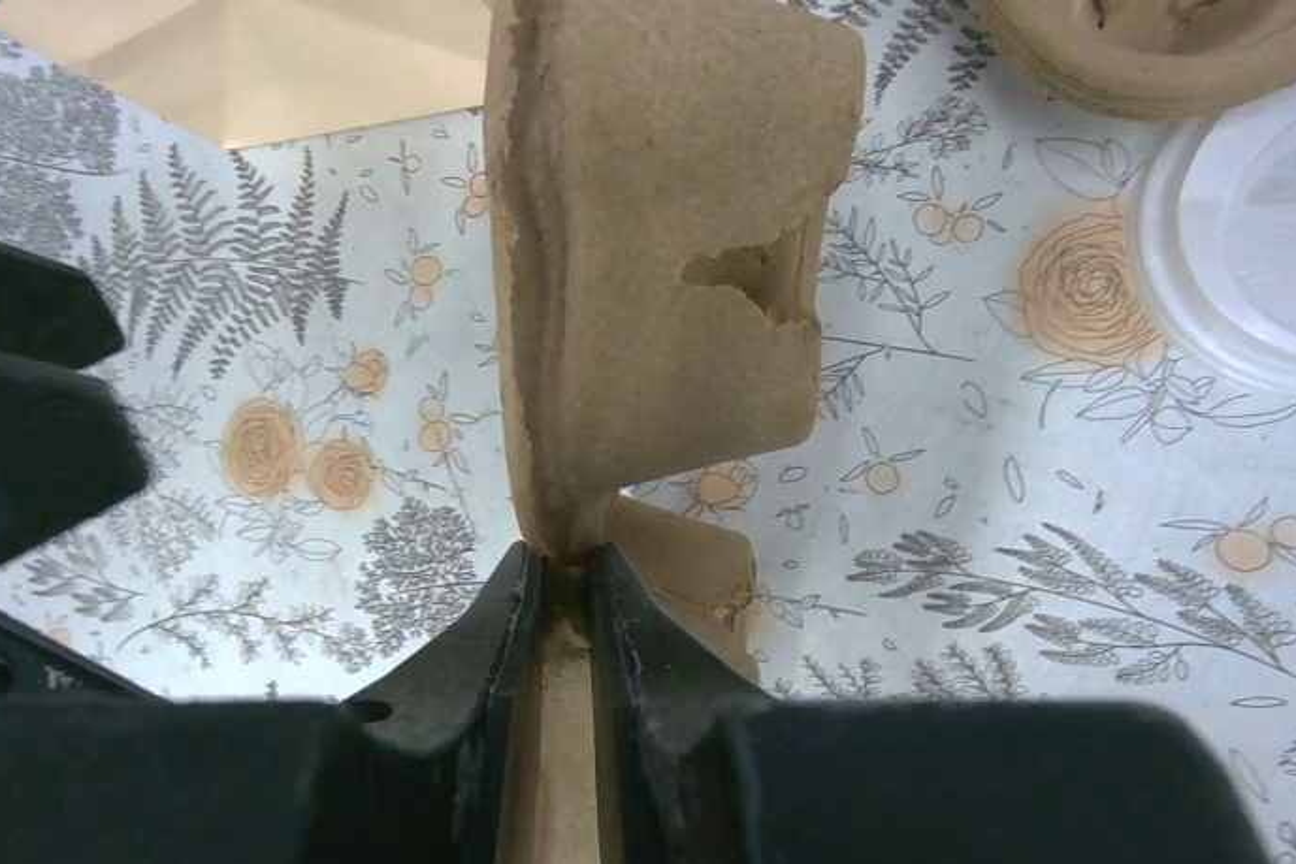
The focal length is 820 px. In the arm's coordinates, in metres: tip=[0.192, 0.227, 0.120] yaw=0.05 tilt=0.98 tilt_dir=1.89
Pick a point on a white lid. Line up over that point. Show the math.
White lid: pixel (1249, 198)
Where the gripper would land: (714, 537)
Error right in the image ~ 0.136 m
Error up in the image ~ 0.083 m
Image right, in the arm's axes = (cos(yaw), sin(yaw)) = (cos(0.05), sin(0.05)) = (0.999, 0.050)
Image up, in the arm's axes = (-sin(yaw), cos(yaw)) = (-0.050, 0.999)
Move = error right * image right + error up * image up = 0.136 * (0.999, 0.050) + 0.083 * (-0.050, 0.999) = (0.132, 0.090) m
Target = tip + move = (0.192, 0.227) + (0.132, 0.090) = (0.324, 0.317) m
Distance to move = sqrt(0.132**2 + 0.090**2) = 0.160 m
Lined up already (within 0.02 m)? 0.160 >= 0.02, so no
